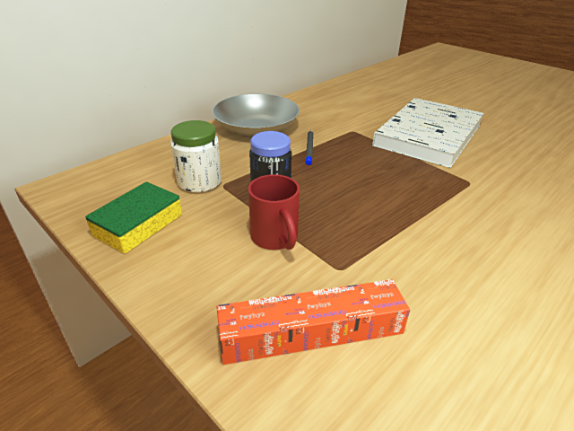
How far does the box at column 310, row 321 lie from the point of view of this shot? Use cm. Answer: 41.1
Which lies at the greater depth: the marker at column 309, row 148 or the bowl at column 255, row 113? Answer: bowl
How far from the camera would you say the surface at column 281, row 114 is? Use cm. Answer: 88.1
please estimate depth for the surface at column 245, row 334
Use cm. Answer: 39.7
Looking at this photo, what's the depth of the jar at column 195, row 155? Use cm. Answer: 61.9
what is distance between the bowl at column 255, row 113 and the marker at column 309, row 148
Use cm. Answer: 19.8
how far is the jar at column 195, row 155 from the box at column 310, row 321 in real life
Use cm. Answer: 32.4
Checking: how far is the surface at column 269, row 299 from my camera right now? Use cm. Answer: 43.3
